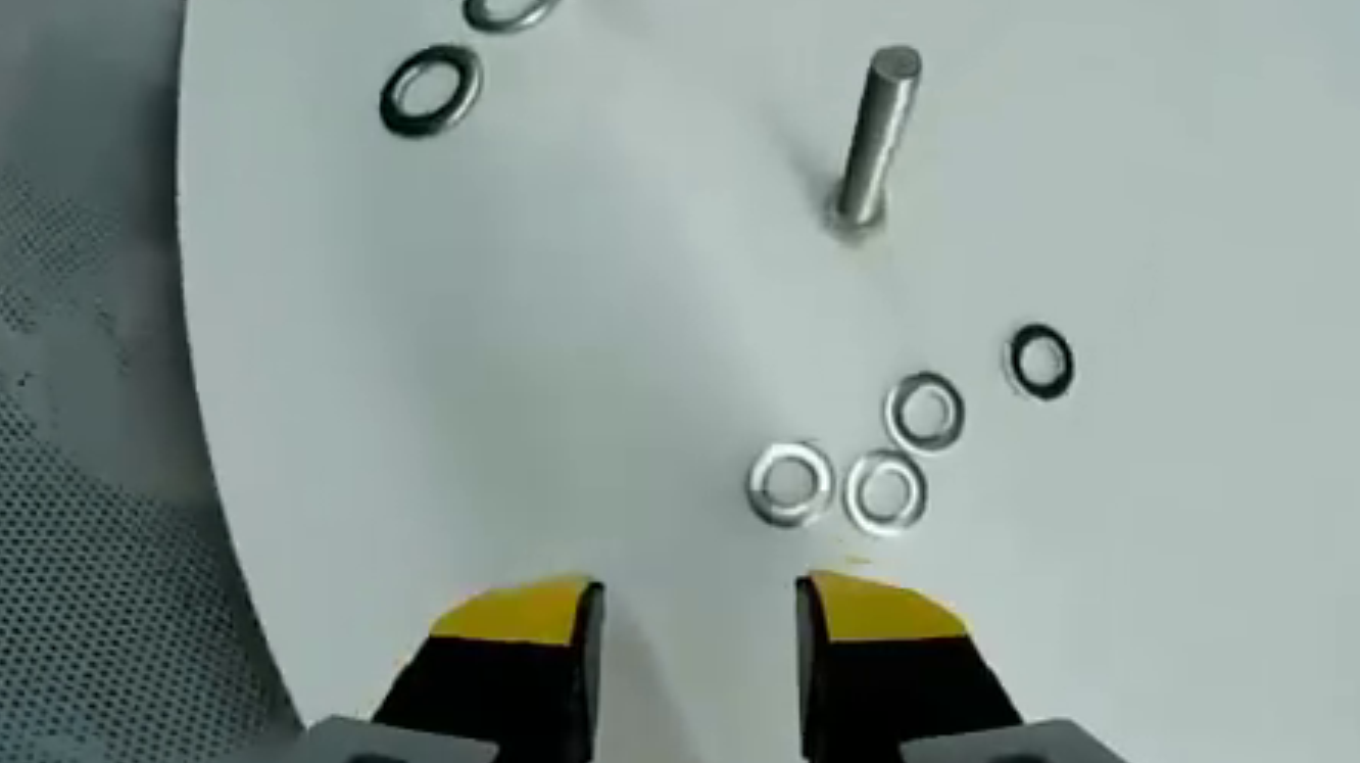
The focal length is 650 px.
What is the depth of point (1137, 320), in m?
0.139
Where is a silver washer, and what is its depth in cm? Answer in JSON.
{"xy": [785, 455], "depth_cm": 14.0}
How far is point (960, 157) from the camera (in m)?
0.160
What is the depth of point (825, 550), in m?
0.132
